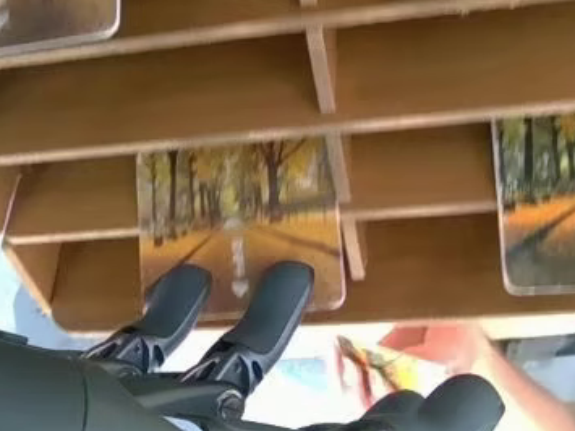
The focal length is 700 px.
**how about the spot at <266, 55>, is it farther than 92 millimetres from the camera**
yes

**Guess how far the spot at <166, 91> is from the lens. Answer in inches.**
About 6.9 inches from the camera.

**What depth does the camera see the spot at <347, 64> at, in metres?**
That's 0.165 metres.

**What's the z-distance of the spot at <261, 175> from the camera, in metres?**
Maybe 0.177 metres.

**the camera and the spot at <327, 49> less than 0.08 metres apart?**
no

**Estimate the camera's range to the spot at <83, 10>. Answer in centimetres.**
About 13.7 centimetres from the camera.

